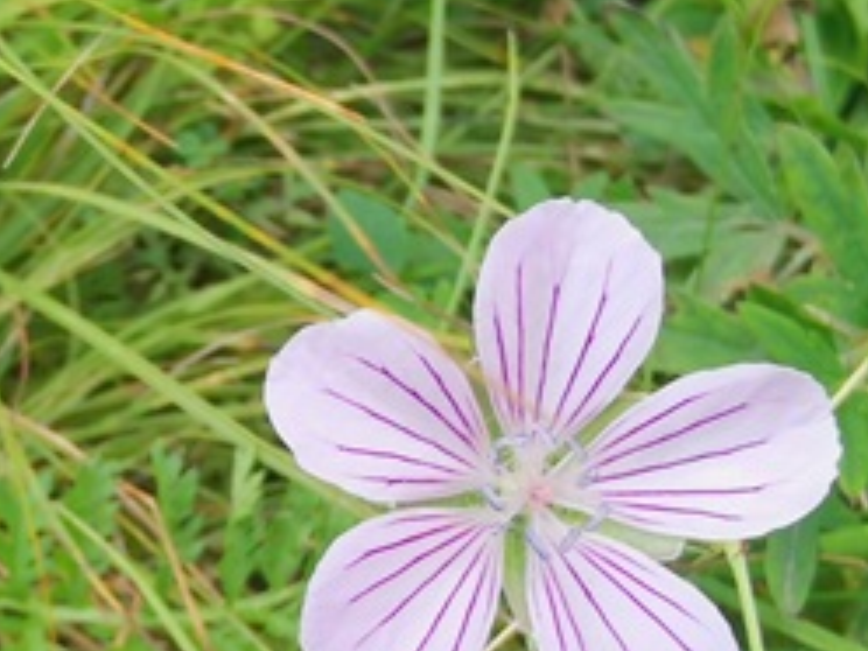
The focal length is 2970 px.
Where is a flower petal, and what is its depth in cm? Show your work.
Position in the image: (719, 456)
Endpoints: (586, 488), (834, 428)
Size in the image = √((834 − 586)² + (488 − 428)²) = 255 px
Physical size ≈ 1.6 cm
Distance = focal length × physical size / size in the image = 2970 × 1.6 / 255 = 18.6 cm
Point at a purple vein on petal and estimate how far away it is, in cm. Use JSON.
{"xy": [607, 365], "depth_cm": 18.2}
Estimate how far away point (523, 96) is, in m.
0.243
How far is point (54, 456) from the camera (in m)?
0.227
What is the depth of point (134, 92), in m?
0.238
